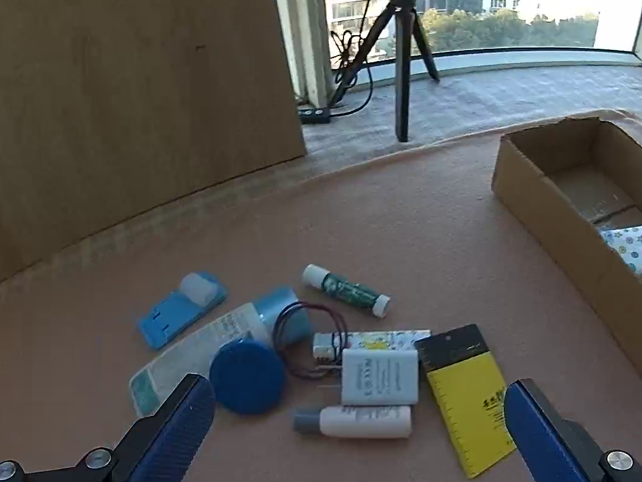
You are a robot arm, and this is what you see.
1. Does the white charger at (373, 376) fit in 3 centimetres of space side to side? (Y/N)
N
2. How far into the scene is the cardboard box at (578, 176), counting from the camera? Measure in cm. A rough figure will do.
I'd say 37 centimetres.
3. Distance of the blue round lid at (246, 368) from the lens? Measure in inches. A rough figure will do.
9 inches from the camera.
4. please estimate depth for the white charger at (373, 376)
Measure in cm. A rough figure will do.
Close to 22 centimetres.
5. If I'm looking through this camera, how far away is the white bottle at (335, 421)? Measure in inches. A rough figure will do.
8 inches, roughly.
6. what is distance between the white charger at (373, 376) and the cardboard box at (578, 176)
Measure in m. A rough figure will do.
Just about 0.32 metres.
